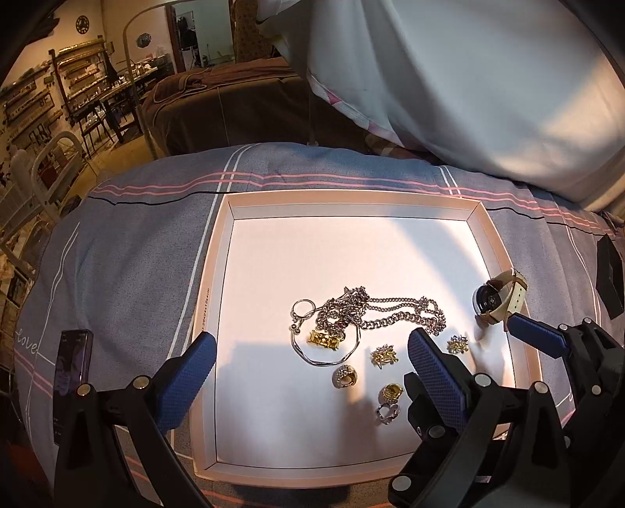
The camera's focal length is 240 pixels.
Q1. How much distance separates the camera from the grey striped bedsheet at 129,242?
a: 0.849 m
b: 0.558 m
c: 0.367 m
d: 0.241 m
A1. d

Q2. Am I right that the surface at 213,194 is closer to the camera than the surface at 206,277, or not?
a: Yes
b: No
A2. b

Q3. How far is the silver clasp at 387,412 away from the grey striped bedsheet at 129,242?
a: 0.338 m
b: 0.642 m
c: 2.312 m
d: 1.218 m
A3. a

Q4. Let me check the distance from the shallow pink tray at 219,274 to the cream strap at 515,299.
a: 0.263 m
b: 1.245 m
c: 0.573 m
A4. a

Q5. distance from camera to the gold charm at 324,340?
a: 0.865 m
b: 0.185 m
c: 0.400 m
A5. b

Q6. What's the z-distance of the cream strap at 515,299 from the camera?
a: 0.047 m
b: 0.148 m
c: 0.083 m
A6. b

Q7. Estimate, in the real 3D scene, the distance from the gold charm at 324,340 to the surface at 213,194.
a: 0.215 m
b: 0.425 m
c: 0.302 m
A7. a

